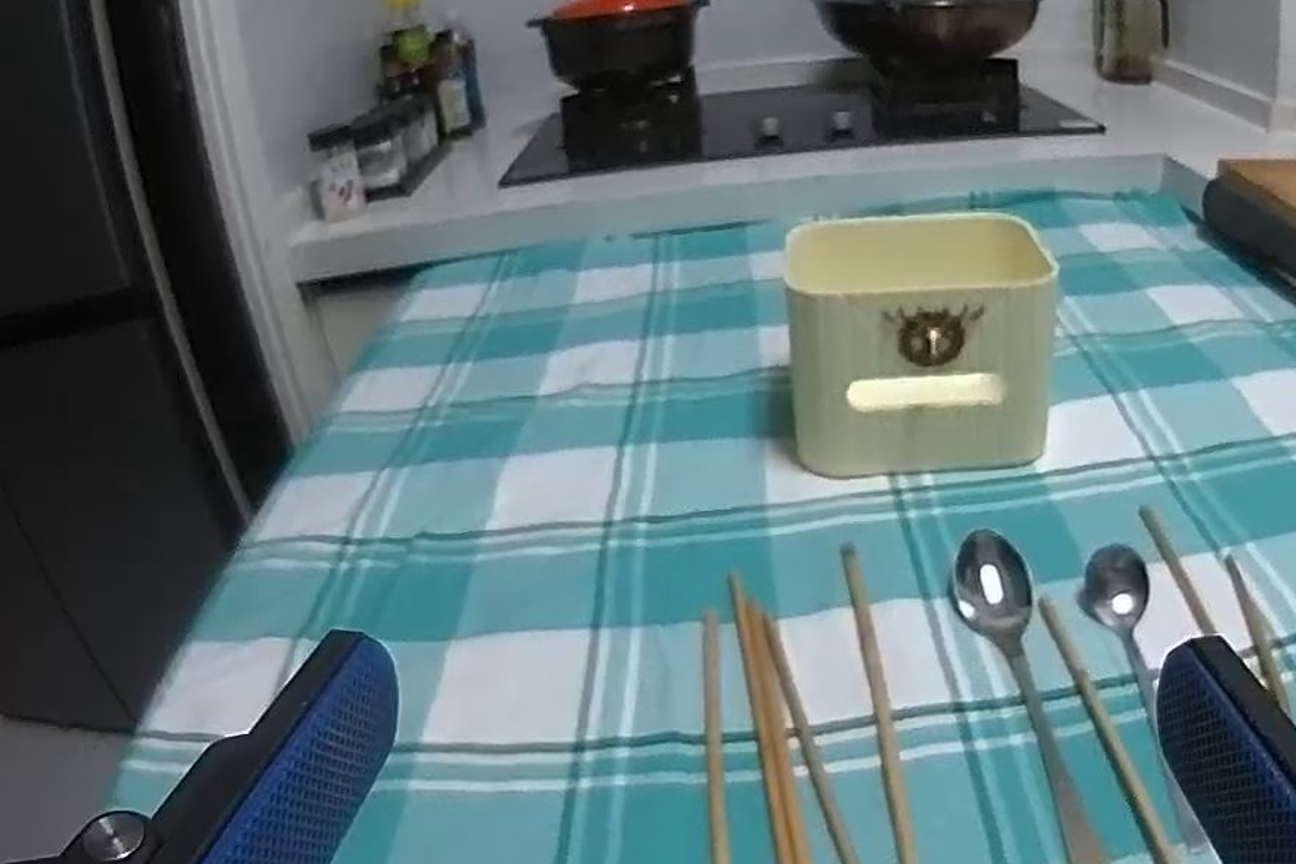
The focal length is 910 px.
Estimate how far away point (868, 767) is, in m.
0.365
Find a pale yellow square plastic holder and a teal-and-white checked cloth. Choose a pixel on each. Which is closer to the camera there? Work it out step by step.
Pale yellow square plastic holder: pixel (922, 328), depth ~ 50.9 cm
Teal-and-white checked cloth: pixel (553, 461), depth ~ 60.1 cm
Compare the depths: 50.9 < 60.1
Closer: pale yellow square plastic holder
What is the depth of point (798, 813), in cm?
34.2
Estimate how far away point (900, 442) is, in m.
0.548
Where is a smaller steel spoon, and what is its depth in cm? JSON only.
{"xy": [1112, 594], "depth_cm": 42.3}
